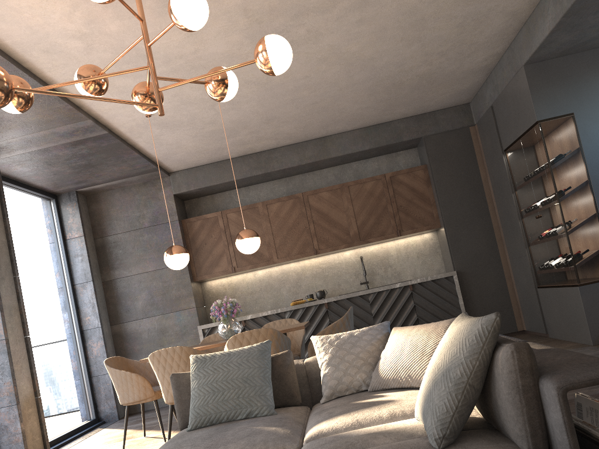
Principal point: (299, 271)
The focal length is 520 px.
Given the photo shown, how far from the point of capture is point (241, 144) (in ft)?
21.1

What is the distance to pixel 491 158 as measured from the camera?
6360mm

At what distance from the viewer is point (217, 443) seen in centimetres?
253

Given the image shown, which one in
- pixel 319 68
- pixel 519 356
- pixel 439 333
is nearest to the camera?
pixel 519 356

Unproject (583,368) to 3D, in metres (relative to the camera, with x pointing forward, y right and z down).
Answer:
(1.57, 0.86, 0.29)

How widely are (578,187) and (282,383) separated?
359cm

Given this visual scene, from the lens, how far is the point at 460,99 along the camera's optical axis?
6530 mm

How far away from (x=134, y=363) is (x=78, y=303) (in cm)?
202

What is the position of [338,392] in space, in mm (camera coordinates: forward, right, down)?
(2975, 227, 696)

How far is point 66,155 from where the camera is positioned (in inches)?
216

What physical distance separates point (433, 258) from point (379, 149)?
167 centimetres

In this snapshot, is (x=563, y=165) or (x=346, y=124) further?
(x=346, y=124)

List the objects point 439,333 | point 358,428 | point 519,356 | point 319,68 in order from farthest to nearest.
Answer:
point 319,68, point 439,333, point 358,428, point 519,356

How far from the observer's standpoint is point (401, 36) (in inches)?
178

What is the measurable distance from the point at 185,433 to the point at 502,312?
192 inches

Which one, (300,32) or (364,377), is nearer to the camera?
(364,377)

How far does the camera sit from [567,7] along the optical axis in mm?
4021

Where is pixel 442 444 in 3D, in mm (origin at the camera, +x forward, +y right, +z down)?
(1724, 477, 575)

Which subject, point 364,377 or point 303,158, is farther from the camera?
point 303,158

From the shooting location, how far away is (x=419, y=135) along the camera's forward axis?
6.75m

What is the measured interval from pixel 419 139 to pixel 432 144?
0.72 feet

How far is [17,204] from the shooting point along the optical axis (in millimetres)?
5868

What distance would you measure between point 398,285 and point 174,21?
15.5 feet
